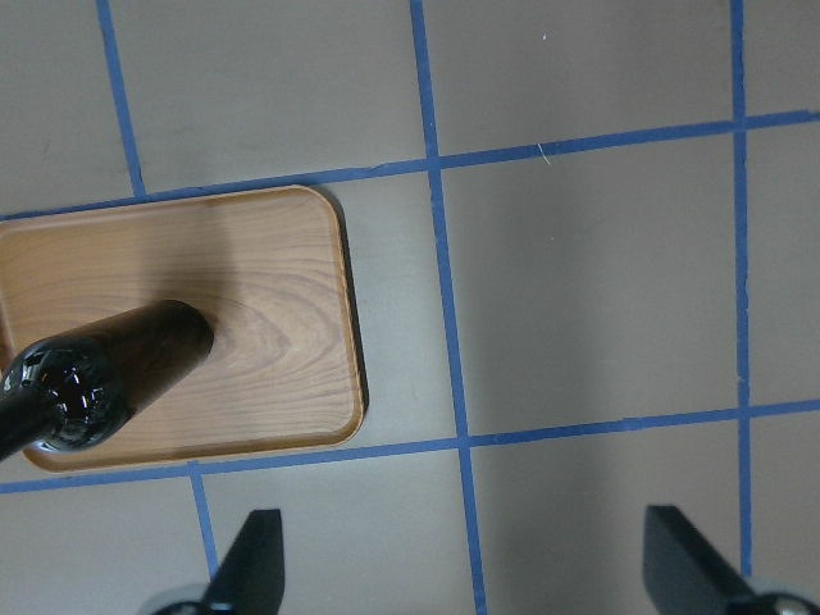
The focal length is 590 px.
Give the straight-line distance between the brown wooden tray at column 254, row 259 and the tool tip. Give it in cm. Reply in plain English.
Distance from the fingertips to the brown wooden tray at column 254, row 259: 37.8cm.
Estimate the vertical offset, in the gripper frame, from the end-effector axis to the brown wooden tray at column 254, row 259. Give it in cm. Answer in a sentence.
Go 6.1cm up.
